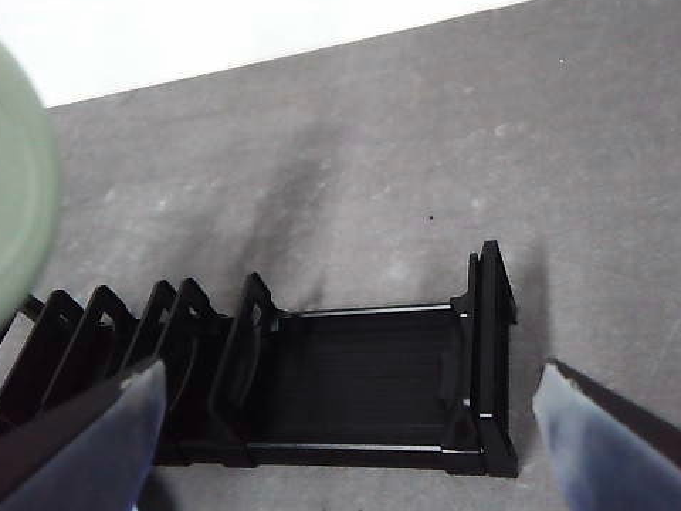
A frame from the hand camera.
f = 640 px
The spot at pixel (395, 425) is how far from the camera?
a: 20.1 centimetres
b: 4.6 centimetres
c: 9.6 centimetres
d: 41.9 centimetres
=> d
Of the spot at pixel (653, 457) and the spot at pixel (579, 27), which one is farther from the camera?
a: the spot at pixel (579, 27)
b: the spot at pixel (653, 457)
=> a
Give me the depth of the spot at pixel (450, 433).
a: 38.1 centimetres
b: 62.5 centimetres
c: 23.3 centimetres
d: 14.2 centimetres
=> a
How much farther than the spot at pixel (359, 263) is the spot at pixel (344, 88) from the camera?
a: 32.1 centimetres
b: 16.4 centimetres
=> b
